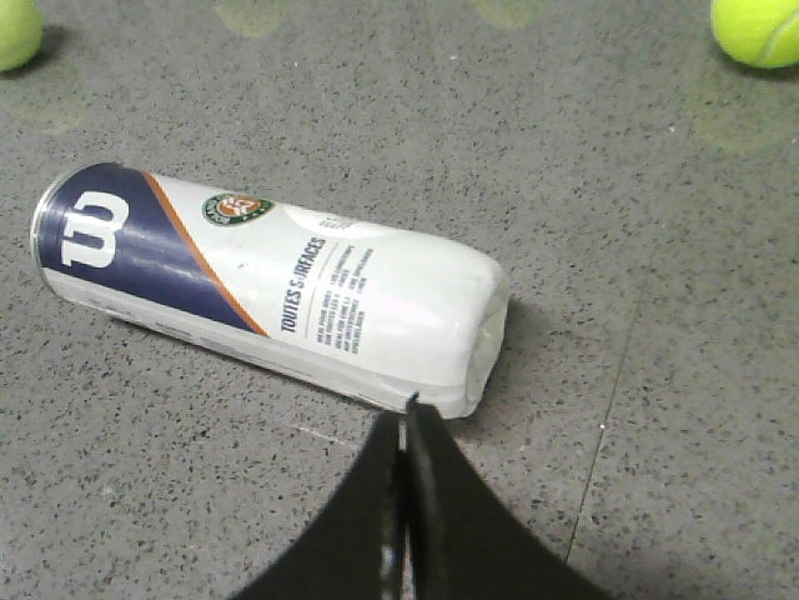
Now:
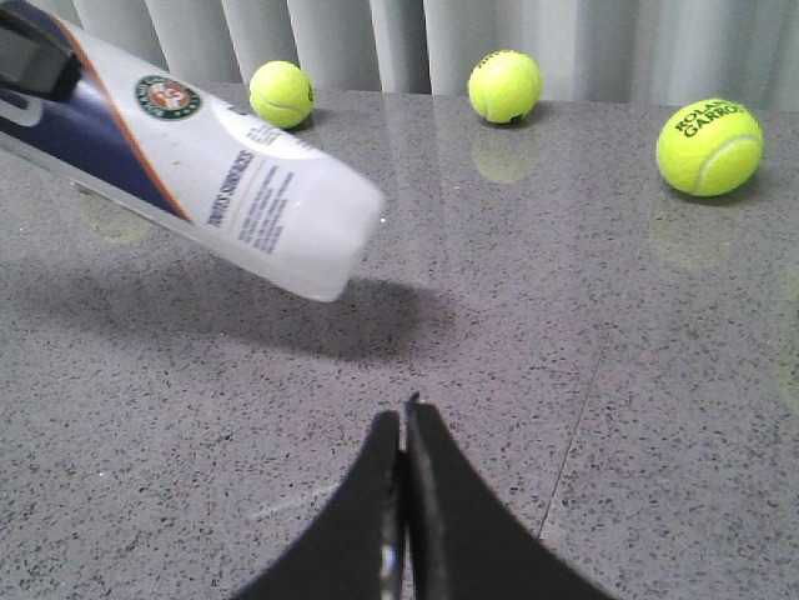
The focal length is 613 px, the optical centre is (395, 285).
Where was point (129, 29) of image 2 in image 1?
out of view
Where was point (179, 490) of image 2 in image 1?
[159, 505]
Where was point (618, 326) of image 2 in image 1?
[657, 270]
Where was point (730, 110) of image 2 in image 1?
out of view
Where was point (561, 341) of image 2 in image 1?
[588, 294]
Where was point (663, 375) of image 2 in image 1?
[710, 341]
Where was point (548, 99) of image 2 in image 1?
out of view
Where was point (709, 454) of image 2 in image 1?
[763, 451]
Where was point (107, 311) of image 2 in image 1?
hidden
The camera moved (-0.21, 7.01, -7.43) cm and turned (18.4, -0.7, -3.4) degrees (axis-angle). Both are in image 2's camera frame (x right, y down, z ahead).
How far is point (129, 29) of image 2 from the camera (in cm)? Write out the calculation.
Same point in image 1: out of view, so can't triangulate
Estimated depth ≈ 90.1 cm
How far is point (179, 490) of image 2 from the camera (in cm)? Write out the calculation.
Same point in image 1: (159, 505)
Lens distortion: small
With the camera's turn undone = (159, 505) rotated by (-18.4, 0.7, 3.4) degrees = (102, 746)
Parallax in y = 746 − 490 = 256 px
Pixels from centre = 746 − 285 = 461 px
Depth = (focal length × move down − pixels from centre × move ahead) ÷ parallax = (613 × 7.01 − 461 × (-7.43)) ÷ 256 = (4297.13 − (-3425.23)) ÷ 256 = 7722.36 ÷ 256 = 30.2 cm
